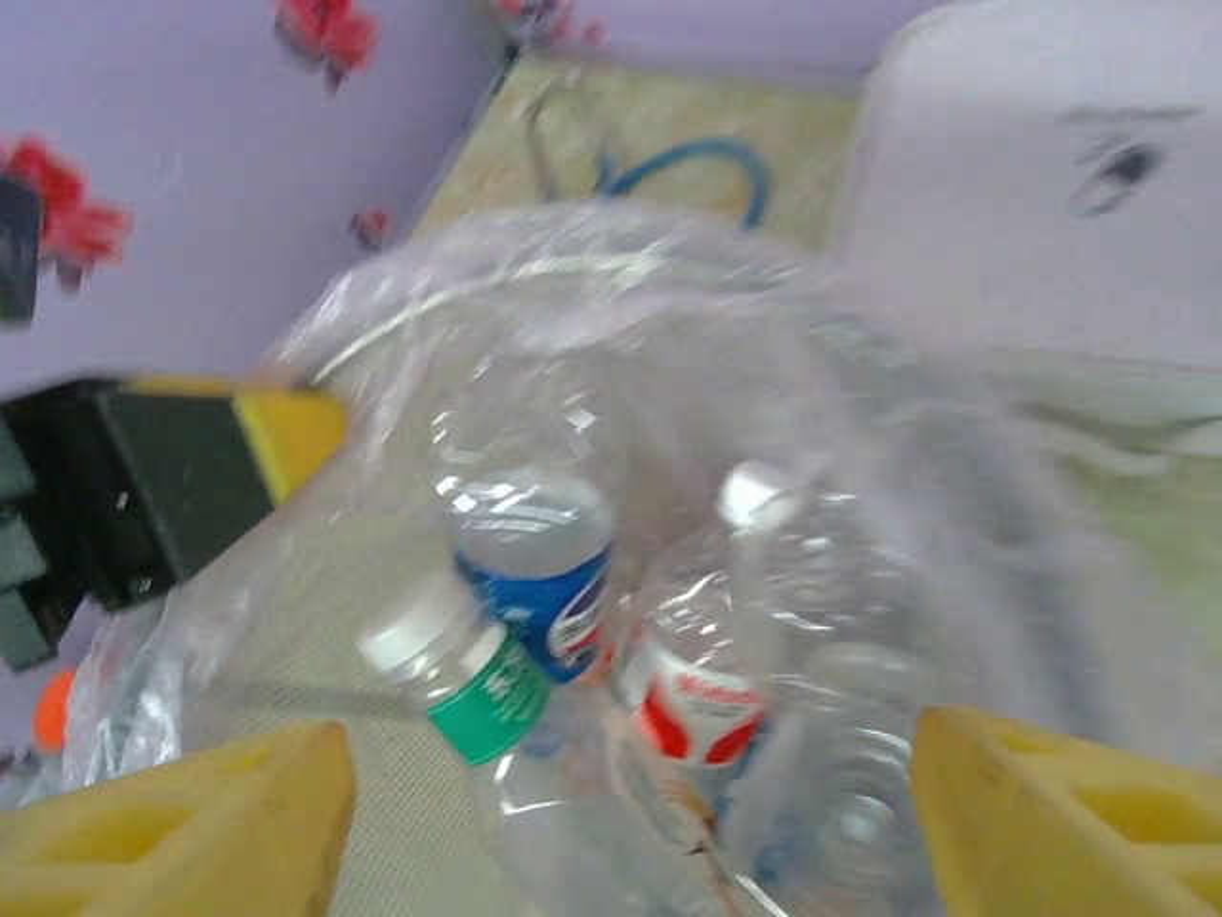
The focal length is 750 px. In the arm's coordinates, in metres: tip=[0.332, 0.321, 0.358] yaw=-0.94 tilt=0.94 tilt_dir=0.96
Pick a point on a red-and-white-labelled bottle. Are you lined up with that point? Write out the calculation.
Red-and-white-labelled bottle: at (692, 705)
Where the gripper would land if it went straight down: (884, 783)
Gap right in the picture ≈ -0.060 m
Gap up in the picture ≈ 0.029 m
Picture right, in the arm's axes = (cos(yaw), sin(yaw)) = (cos(-0.94), sin(-0.94)) = (0.590, -0.808)
Picture up, in the arm's axes = (-sin(yaw), cos(yaw)) = (0.808, 0.590)
Move = gap right × picture right + gap up × picture up = -0.060 × (0.590, -0.808) + 0.029 × (0.808, 0.590) = (-0.012, 0.066) m
New position = tip + move = (0.332, 0.321) + (-0.012, 0.066) = (0.320, 0.387) m
Distance to move = √((-0.012)² + 0.066²) = 0.067 m
Lined up (within 0.02 m)? 0.067 ≥ 0.02, so no
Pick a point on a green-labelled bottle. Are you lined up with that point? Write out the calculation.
Green-labelled bottle: at (480, 694)
Where the gripper would land if it went straight down: (884, 783)
Gap right in the picture ≈ -0.107 m
Gap up in the picture ≈ 0.028 m
Picture right, in the arm's axes = (cos(yaw), sin(yaw)) = (cos(-0.94), sin(-0.94)) = (0.590, -0.808)
Picture up, in the arm's axes = (-sin(yaw), cos(yaw)) = (0.808, 0.590)
Move = gap right × picture right + gap up × picture up = -0.107 × (0.590, -0.808) + 0.028 × (0.808, 0.590) = (-0.041, 0.103) m
New position = tip + move = (0.332, 0.321) + (-0.041, 0.103) = (0.291, 0.424) m
Distance to move = √((-0.041)² + 0.103²) = 0.111 m
Lined up (within 0.02 m)? 0.111 ≥ 0.02, so no
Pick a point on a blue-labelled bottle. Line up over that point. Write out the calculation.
Blue-labelled bottle: at (539, 575)
Where the gripper would land if it went straight down: (884, 783)
Gap right in the picture ≈ -0.088 m
Gap up in the picture ≈ 0.067 m
Picture right, in the arm's axes = (cos(yaw), sin(yaw)) = (cos(-0.94), sin(-0.94)) = (0.590, -0.808)
Picture up, in the arm's axes = (-sin(yaw), cos(yaw)) = (0.808, 0.590)
Move = gap right × picture right + gap up × picture up = -0.088 × (0.590, -0.808) + 0.067 × (0.808, 0.590) = (0.002, 0.111) m
New position = tip + move = (0.332, 0.321) + (0.002, 0.111) = (0.334, 0.432) m
Distance to move = √(0.002² + 0.111²) = 0.111 m
Lined up to begin with (within 0.02 m)? 0.111 ≥ 0.02, so no
